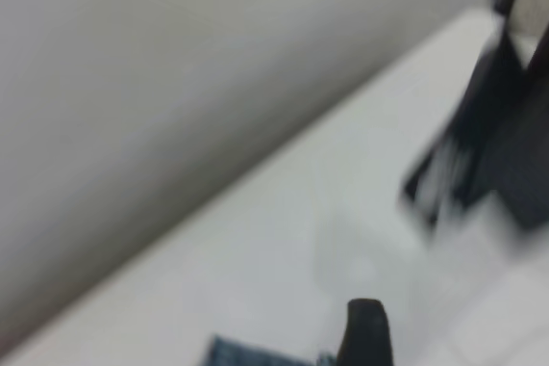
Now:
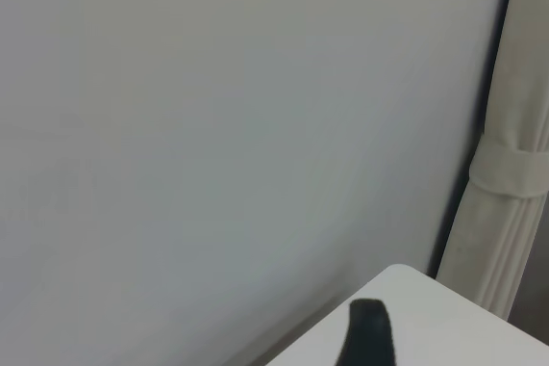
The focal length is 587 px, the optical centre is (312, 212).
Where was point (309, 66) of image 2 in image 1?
out of view
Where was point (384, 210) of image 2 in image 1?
out of view
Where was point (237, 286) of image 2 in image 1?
[273, 10]
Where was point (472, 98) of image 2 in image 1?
out of view
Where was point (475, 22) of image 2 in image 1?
out of view
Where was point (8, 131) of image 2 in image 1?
out of view
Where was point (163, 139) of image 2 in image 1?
out of view
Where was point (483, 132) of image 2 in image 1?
out of view
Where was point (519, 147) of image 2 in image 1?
out of view
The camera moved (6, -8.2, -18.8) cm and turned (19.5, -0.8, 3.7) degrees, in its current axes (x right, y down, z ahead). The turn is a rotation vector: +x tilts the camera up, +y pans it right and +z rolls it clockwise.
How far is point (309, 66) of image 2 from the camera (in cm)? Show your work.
In image 1: out of view, so can't triangulate
Estimated depth ≈ 63.0 cm
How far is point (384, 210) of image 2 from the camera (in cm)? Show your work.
In image 1: out of view, so can't triangulate
Estimated depth ≈ 96.8 cm
